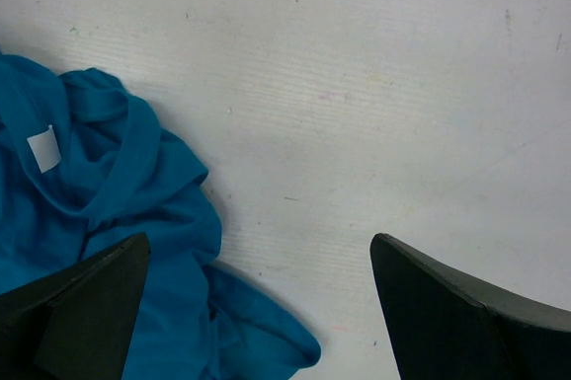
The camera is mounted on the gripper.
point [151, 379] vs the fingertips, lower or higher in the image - Lower.
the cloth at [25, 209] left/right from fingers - Left by 6 in.
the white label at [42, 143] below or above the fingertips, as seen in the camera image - Above.
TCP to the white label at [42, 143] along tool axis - 5 in.
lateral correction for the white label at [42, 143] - Left.
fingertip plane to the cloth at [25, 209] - 3 in.
